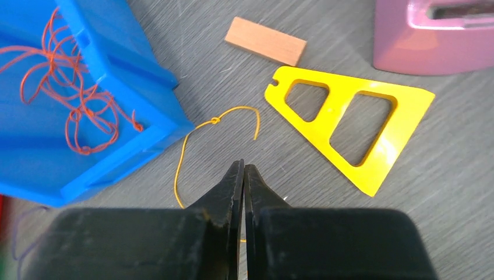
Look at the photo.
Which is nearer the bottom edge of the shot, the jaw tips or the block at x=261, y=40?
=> The jaw tips
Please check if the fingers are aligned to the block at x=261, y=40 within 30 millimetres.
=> Yes
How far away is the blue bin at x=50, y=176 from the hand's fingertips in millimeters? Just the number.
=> 206
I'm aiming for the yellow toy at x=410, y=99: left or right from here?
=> right
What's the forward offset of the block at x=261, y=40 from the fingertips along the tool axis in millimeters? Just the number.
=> 141
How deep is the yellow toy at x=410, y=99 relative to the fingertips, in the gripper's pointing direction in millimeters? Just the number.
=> 71
